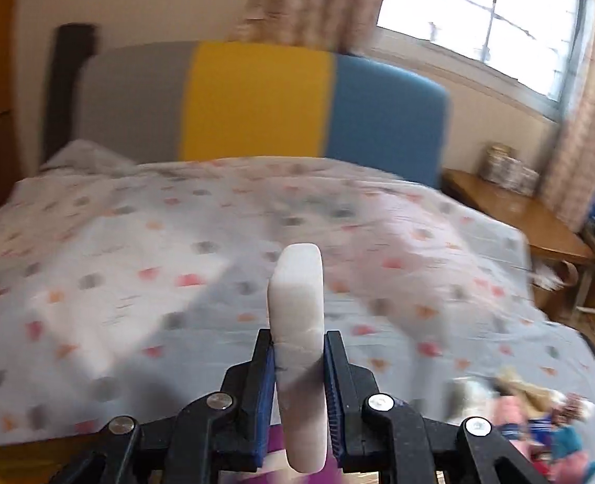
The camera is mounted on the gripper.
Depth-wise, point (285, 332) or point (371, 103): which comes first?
Point (285, 332)
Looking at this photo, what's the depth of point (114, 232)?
~18.8 in
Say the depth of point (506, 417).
~12.2 in
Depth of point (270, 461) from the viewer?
~6.8 in
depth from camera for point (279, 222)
~27.3 in
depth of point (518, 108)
~42.9 in
